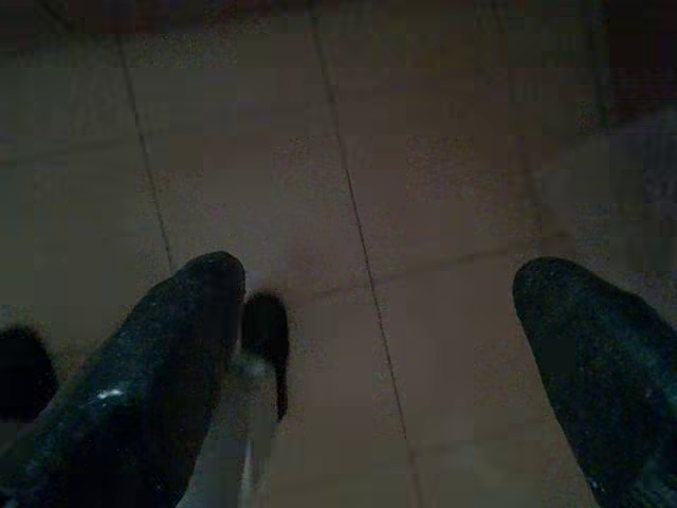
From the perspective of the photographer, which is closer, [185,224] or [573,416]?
[573,416]

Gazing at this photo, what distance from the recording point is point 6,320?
2.032ft

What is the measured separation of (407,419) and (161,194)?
0.524 meters

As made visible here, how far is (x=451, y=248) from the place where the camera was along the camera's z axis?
0.686 meters

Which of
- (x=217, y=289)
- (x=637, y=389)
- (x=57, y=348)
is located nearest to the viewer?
(x=637, y=389)

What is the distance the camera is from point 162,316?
67 mm

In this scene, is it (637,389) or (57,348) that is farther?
(57,348)

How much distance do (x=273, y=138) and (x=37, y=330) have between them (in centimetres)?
45.0

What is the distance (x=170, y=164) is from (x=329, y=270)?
288 mm

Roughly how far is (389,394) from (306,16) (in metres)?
0.604

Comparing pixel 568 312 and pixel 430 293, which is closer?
pixel 568 312

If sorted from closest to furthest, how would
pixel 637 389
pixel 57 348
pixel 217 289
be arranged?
pixel 637 389, pixel 217 289, pixel 57 348

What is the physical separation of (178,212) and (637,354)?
2.146ft

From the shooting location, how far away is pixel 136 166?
633 mm

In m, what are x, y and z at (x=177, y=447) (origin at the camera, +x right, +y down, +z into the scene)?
(-0.025, 0.031, 0.067)

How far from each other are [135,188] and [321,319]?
340mm

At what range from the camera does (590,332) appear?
71 millimetres

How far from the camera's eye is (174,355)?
0.064 m

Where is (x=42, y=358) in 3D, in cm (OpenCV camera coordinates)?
(-43.8, 16.3, 62.8)

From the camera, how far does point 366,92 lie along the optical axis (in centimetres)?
66.6

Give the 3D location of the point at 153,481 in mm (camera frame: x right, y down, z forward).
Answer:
(-27, 34, 62)

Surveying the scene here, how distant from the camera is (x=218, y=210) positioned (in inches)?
25.68

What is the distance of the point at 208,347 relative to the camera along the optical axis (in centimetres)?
7.6
